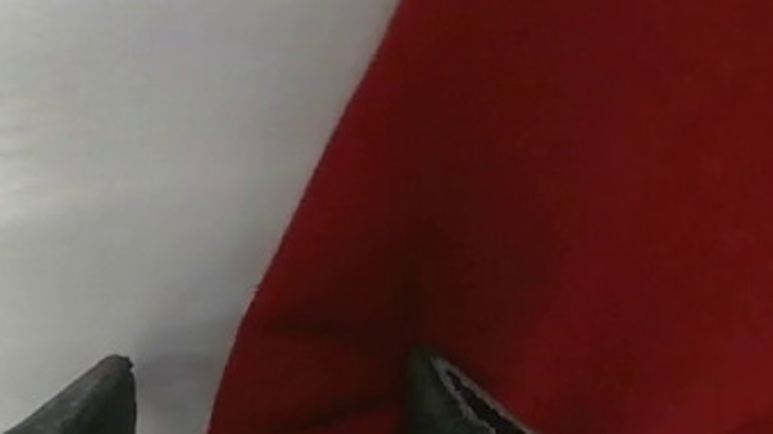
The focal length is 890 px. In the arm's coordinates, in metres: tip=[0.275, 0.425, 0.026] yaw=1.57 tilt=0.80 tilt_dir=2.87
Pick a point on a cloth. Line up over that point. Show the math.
Cloth: at (671, 162)
Where the gripper would land: (271, 374)
Gap right in the image ≈ 0.070 m
Gap up in the image ≈ 0.035 m
Image right, in the arm's axes = (cos(yaw), sin(yaw)) = (cos(1.57), sin(1.57)) = (0.001, 1.000)
Image up, in the arm's axes = (-sin(yaw), cos(yaw)) = (-1.000, 0.001)
Move = gap right · image right + gap up · image up = 0.070 · (0.001, 1.000) + 0.035 · (-1.000, 0.001) = (-0.035, 0.070) m
Target = tip + move = (0.275, 0.425) + (-0.035, 0.070) = (0.240, 0.495) m
Distance to move = √((-0.035)² + 0.070²) = 0.078 m
Lined up before the move (within 0.02 m)? 0.078 ≥ 0.02, so no
